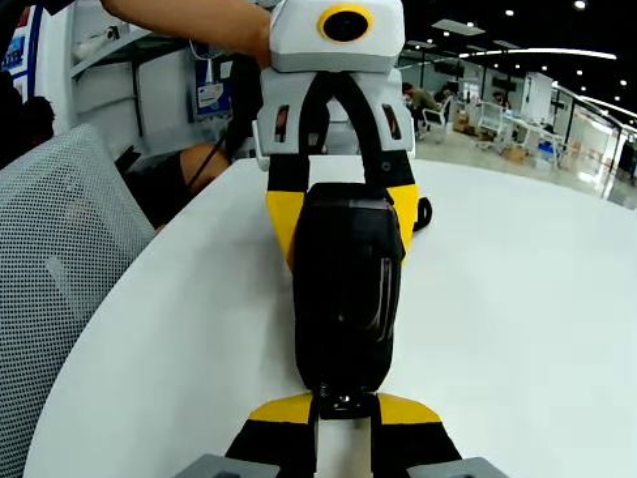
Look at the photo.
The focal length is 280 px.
Q: Let me know the depth of pixel column 178, row 412. Round it.
A: 11 cm
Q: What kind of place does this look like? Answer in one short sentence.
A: It looks like an open office or workspace with desks and chairs in the background.
Q: Need to know the nearer one: pixel column 276, row 205 or pixel column 546, row 98.
A: Pixel column 276, row 205
Q: Tell me the distance from the viewpoint to pixel column 548, row 223. Round it.
A: 29 cm
Q: Is the gap between the camera and the point at column 342, row 402 smaller than 6 cm? (yes/no)
A: No
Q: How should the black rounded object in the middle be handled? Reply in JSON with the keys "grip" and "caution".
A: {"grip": "hold it gently by both sides", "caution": "avoid squeezing hard or dropping it"}
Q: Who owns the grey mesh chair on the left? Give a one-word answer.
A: Unknown
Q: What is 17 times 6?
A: It is 102
